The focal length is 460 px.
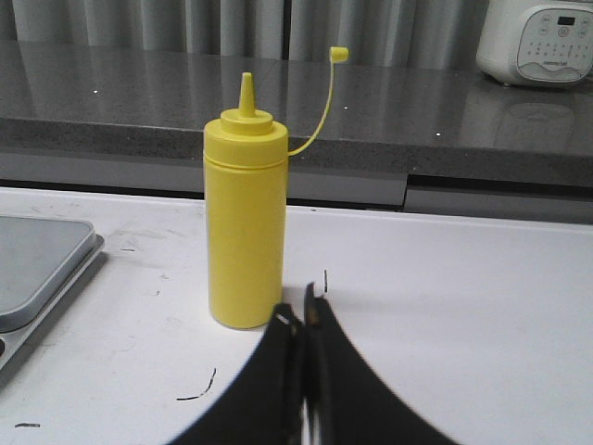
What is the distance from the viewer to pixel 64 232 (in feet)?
1.421

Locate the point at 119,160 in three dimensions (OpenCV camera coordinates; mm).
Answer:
(-223, -65, 587)

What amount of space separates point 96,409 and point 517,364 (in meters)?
0.311

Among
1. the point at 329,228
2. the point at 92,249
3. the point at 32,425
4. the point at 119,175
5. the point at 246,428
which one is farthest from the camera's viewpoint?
the point at 119,175

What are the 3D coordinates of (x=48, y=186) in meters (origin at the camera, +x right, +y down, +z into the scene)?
(-0.326, -0.033, 0.612)

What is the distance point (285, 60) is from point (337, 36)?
135 millimetres

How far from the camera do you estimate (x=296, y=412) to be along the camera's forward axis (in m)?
0.072

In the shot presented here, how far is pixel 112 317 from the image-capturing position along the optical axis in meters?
0.385

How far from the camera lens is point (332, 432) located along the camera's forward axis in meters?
0.063

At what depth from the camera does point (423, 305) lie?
16.66 inches

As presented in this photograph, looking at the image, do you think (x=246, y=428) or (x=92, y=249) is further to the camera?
(x=92, y=249)

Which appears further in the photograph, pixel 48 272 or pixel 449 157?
pixel 449 157

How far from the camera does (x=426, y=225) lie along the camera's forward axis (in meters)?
0.566

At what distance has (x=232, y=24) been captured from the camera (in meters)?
1.097

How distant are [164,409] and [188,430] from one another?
27.2cm

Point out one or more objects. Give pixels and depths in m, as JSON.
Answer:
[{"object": "white appliance", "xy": [539, 42], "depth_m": 0.833}, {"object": "bottle", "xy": [243, 218], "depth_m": 0.329}]

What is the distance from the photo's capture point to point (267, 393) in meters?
0.074

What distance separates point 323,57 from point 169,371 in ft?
3.112
